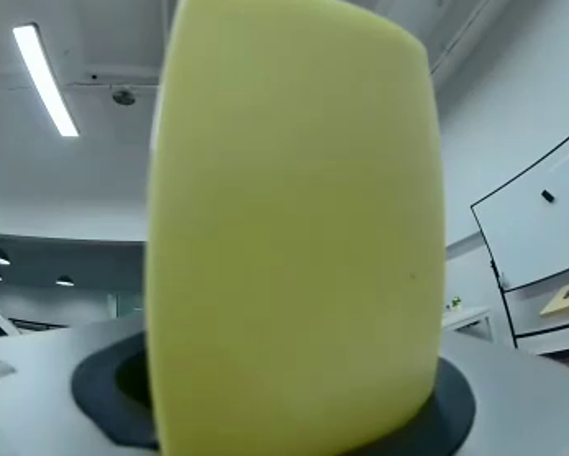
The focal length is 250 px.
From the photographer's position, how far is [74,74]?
190.2 cm

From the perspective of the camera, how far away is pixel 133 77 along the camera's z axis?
215.0 cm

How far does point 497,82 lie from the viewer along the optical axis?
5.617 ft

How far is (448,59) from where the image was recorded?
6.383ft

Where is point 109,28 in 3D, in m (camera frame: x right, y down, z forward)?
(-1.712, -1.853, 1.577)

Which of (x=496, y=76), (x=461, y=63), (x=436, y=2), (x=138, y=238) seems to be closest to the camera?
(x=436, y=2)

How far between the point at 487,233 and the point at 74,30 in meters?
4.50

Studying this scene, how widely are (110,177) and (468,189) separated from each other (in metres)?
4.41

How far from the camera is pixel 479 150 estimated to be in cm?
207.4

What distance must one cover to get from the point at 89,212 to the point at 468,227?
4.49 m

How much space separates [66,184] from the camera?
269.4cm

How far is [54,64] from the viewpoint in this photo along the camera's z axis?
5.625 ft

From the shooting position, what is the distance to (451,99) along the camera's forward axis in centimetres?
225.5

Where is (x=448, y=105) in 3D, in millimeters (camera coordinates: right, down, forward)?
(1897, -1317, 2309)

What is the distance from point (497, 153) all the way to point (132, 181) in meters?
4.33

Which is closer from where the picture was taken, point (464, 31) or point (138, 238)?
point (464, 31)

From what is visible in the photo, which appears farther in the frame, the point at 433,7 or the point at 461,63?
the point at 461,63

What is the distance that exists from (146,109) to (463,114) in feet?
12.15

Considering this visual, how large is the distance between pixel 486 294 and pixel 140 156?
181.96 inches

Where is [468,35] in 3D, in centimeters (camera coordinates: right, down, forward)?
(186.0, -179.7, 165.4)

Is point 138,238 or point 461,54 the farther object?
point 138,238

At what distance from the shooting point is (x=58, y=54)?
64.20 inches

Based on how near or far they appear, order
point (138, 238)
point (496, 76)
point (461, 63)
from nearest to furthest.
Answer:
point (496, 76) < point (461, 63) < point (138, 238)
